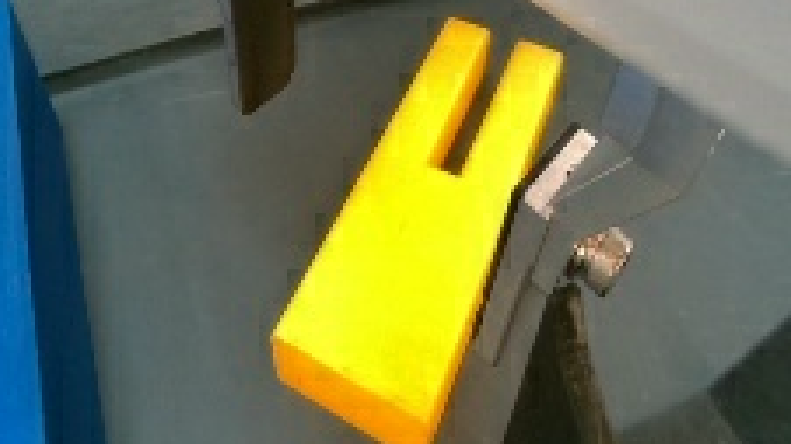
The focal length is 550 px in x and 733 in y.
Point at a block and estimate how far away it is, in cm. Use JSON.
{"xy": [379, 326], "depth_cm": 16.7}
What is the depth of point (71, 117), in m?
0.26
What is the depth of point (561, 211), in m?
0.10
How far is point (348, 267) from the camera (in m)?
0.18
